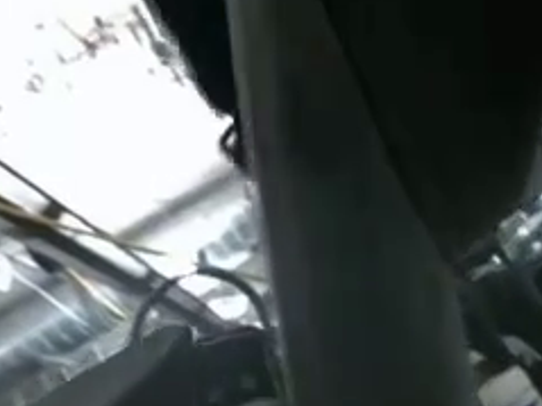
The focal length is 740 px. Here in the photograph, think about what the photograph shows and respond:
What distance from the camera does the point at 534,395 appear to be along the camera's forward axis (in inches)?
40.79

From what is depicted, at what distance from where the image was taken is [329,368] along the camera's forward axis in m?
0.11

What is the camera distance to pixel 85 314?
5.08 meters

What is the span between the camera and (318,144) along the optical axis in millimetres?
107

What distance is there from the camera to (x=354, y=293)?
10.6 centimetres

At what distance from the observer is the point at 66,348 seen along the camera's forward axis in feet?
17.04
